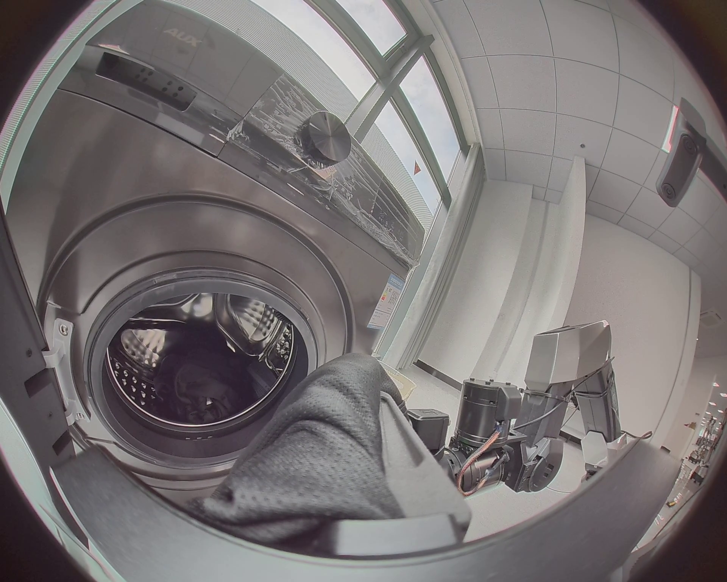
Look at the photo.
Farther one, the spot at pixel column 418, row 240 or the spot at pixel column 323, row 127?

spot at pixel column 418, row 240

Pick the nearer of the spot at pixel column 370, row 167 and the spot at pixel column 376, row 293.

spot at pixel column 370, row 167

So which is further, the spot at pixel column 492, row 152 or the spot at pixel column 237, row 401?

spot at pixel column 492, row 152

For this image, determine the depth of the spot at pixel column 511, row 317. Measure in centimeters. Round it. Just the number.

206

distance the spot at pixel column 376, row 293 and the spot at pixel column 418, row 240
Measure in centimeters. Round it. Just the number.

15

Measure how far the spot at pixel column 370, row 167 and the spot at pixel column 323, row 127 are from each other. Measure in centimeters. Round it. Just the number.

10

